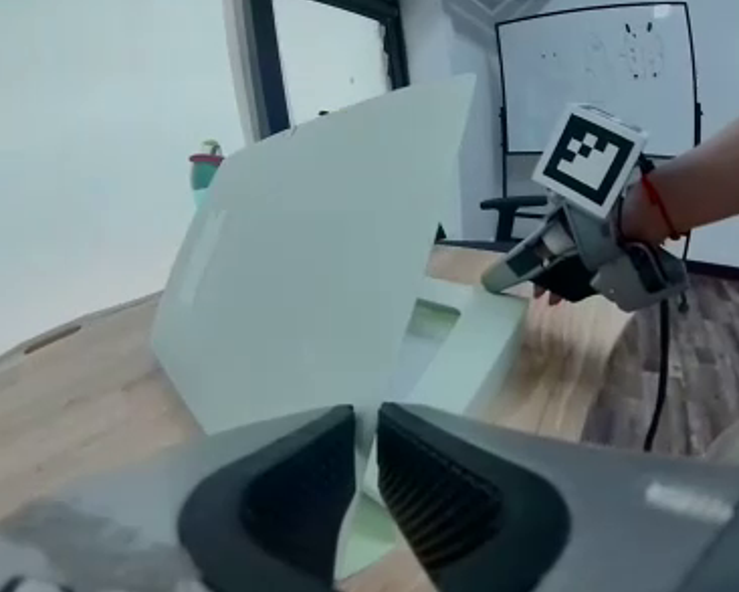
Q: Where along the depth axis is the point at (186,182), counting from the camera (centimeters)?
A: approximately 81.6 centimeters
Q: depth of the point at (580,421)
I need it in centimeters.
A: approximately 22.1 centimeters
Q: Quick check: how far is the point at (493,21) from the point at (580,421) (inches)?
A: approximately 102.9 inches
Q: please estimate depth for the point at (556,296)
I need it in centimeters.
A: approximately 28.4 centimeters
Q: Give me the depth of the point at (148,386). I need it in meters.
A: approximately 0.305 meters
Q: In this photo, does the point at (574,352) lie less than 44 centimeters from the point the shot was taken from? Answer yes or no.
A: yes
